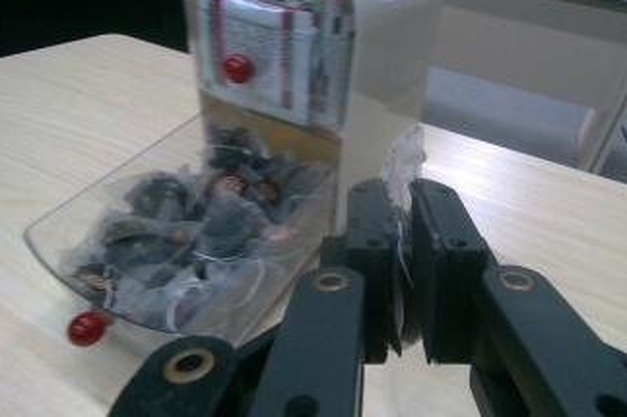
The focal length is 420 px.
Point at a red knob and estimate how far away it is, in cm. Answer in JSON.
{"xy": [88, 328], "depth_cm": 21.4}
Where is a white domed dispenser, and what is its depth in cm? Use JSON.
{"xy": [375, 10], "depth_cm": 23.4}
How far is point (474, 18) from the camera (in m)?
1.453
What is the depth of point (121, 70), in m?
0.561
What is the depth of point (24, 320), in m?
0.253
